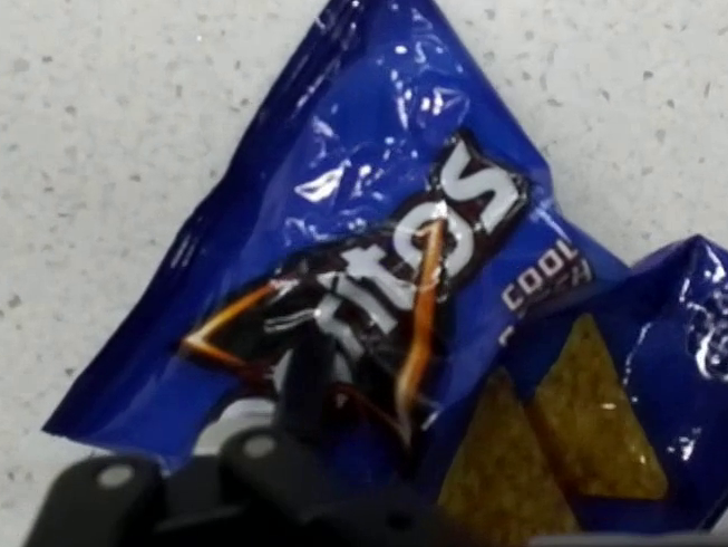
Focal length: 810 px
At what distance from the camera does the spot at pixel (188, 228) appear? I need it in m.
0.188 meters

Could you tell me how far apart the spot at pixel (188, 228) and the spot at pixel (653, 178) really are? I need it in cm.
11.8 centimeters

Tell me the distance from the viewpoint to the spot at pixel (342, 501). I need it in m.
0.097 meters

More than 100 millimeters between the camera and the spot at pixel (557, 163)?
yes

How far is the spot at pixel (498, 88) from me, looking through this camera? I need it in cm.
20.1 centimeters

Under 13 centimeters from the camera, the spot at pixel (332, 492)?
yes

